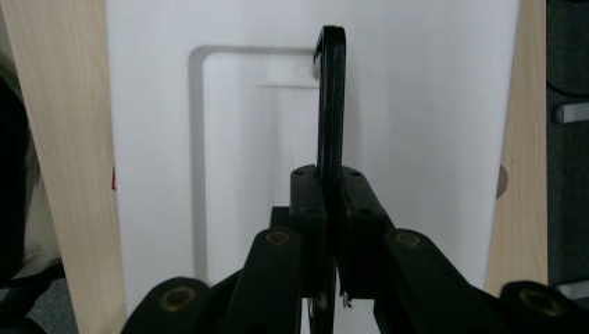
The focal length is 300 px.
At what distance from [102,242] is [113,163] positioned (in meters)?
0.086

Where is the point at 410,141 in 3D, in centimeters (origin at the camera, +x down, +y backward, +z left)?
(-1.4, -16.9, -6.5)

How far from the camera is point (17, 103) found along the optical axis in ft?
1.189

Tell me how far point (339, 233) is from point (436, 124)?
0.374 ft

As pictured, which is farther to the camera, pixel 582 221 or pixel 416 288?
pixel 582 221

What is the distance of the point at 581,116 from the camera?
113.0 centimetres

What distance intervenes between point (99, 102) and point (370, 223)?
0.326m

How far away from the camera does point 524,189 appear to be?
0.408 metres

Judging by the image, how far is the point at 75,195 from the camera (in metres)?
0.310

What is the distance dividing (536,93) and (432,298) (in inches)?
18.28

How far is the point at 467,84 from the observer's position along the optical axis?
0.164 meters

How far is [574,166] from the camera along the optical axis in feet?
3.858

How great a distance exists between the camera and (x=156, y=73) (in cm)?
16.2

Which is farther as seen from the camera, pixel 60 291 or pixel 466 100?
pixel 60 291

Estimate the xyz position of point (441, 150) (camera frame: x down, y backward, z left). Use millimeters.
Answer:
(-9, -171, -83)

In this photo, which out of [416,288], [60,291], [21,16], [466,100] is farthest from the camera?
[60,291]

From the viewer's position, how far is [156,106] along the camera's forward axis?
0.165 m

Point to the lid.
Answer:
(209, 139)
